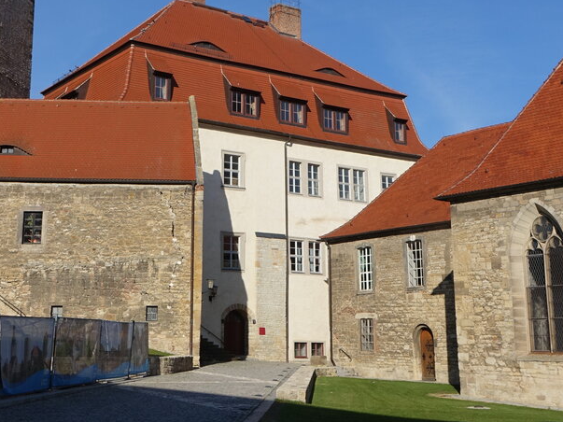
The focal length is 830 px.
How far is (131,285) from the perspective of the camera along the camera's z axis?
2570 centimetres

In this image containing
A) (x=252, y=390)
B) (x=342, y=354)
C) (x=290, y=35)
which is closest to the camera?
(x=252, y=390)

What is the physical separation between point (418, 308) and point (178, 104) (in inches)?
437

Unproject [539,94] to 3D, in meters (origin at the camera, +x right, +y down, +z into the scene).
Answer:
(6.76, -3.06, 21.76)

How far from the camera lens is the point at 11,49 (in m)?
40.0

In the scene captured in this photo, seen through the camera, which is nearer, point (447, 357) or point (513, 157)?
point (513, 157)

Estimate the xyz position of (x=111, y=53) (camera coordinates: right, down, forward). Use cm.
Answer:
(-732, -676, 3501)

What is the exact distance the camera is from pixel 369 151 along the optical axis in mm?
36917

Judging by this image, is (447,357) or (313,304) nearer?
(447,357)

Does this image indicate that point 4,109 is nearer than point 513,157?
No

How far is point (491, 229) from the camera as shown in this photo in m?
20.4

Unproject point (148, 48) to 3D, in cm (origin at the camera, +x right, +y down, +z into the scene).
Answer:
(-546, -670, 3350)

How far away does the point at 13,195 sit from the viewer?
2619 cm

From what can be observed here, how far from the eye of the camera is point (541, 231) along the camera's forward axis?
19593 mm

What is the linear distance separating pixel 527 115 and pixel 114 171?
1289cm

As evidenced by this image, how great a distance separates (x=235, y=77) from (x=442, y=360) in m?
15.4

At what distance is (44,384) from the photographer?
17.0 meters

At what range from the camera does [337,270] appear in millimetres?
30023

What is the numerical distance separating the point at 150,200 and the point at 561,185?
12.7 metres

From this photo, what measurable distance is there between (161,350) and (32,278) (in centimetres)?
461

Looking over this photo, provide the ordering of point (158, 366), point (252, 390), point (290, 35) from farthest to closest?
point (290, 35)
point (158, 366)
point (252, 390)

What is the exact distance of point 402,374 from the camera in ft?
87.5

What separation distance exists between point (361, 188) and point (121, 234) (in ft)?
44.8
